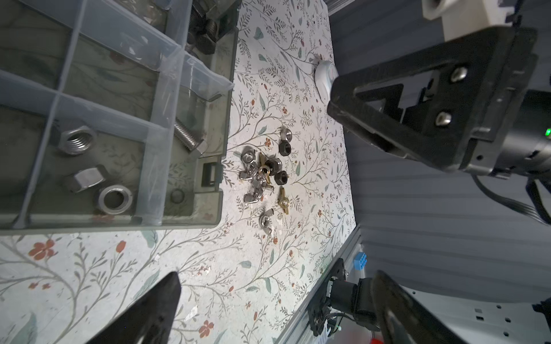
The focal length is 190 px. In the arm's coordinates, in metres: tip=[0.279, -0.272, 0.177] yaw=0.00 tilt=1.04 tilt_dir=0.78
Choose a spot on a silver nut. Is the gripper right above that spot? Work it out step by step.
Silver nut: at (73, 136)
Going straight down, the gripper lands at: (148, 247)
Gap right in the picture ≈ -0.066 m
Gap up in the picture ≈ 0.086 m
Picture right, in the arm's axes = (cos(yaw), sin(yaw)) = (cos(0.00), sin(0.00)) = (1.000, 0.000)
Picture up, in the arm's axes = (-sin(yaw), cos(yaw)) = (0.000, 1.000)
Move = gap right × picture right + gap up × picture up = -0.066 × (1.000, 0.000) + 0.086 × (0.000, 1.000) = (-0.066, 0.086) m
New position = tip + move = (0.279, -0.272) + (-0.066, 0.086) = (0.213, -0.186) m
Distance to move = √((-0.066)² + 0.086²) = 0.108 m
Lined up (within 0.02 m)? 0.108 ≥ 0.02, so no
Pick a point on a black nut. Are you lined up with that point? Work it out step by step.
Black nut: at (280, 182)
Going straight down, the gripper lands at: (148, 247)
Gap right in the picture ≈ 0.200 m
Gap up in the picture ≈ 0.082 m
Picture right, in the arm's axes = (cos(yaw), sin(yaw)) = (cos(0.00), sin(0.00)) = (1.000, 0.000)
Picture up, in the arm's axes = (-sin(yaw), cos(yaw)) = (0.000, 1.000)
Move = gap right × picture right + gap up × picture up = 0.200 × (1.000, 0.000) + 0.082 × (0.000, 1.000) = (0.200, 0.082) m
New position = tip + move = (0.279, -0.272) + (0.200, 0.082) = (0.479, -0.190) m
Distance to move = √(0.200² + 0.082²) = 0.216 m
Lined up (within 0.02 m)? 0.216 ≥ 0.02, so no
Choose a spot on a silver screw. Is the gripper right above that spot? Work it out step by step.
Silver screw: at (442, 121)
Going straight down, the gripper lands at: (148, 247)
Gap right in the picture ≈ 0.057 m
Gap up in the picture ≈ 0.078 m
Picture right, in the arm's axes = (cos(yaw), sin(yaw)) = (cos(0.00), sin(0.00)) = (1.000, 0.000)
Picture up, in the arm's axes = (-sin(yaw), cos(yaw)) = (0.000, 1.000)
Move = gap right × picture right + gap up × picture up = 0.057 × (1.000, 0.000) + 0.078 × (0.000, 1.000) = (0.057, 0.078) m
New position = tip + move = (0.279, -0.272) + (0.057, 0.078) = (0.336, -0.194) m
Distance to move = √(0.057² + 0.078²) = 0.097 m
Lined up (within 0.02 m)? 0.097 ≥ 0.02, so no
